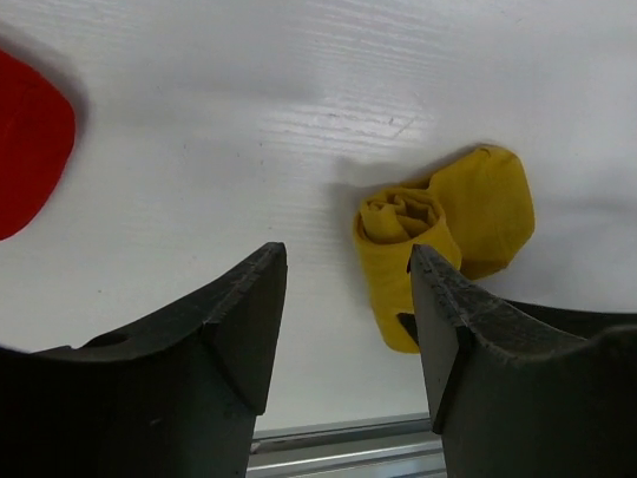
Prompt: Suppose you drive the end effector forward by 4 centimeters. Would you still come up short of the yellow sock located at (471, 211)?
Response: Yes

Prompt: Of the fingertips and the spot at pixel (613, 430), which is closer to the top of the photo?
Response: The fingertips

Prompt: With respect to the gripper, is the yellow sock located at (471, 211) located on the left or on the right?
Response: Right

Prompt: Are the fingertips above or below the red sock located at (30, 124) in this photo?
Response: Below

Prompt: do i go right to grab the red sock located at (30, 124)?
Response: No

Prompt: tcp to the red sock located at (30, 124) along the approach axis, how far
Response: 41 millimeters

